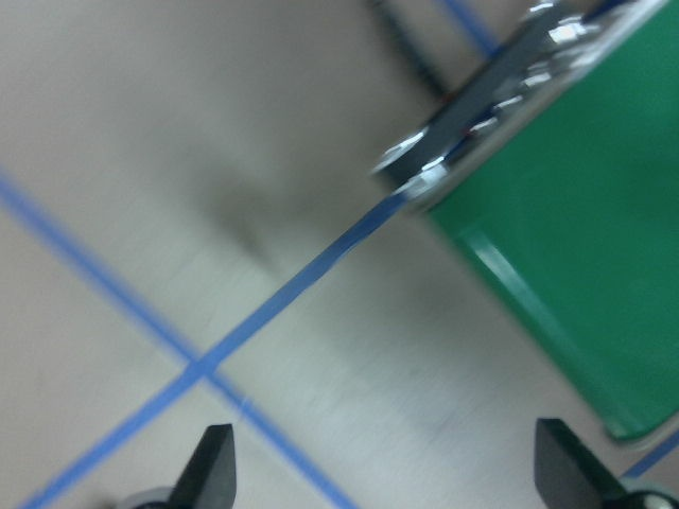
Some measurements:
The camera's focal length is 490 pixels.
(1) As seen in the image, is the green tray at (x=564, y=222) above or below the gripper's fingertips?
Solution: Above
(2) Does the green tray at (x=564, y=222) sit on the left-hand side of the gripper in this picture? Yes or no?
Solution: No
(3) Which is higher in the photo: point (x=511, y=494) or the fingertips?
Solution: The fingertips
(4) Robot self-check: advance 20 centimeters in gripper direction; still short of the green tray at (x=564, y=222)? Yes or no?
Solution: No
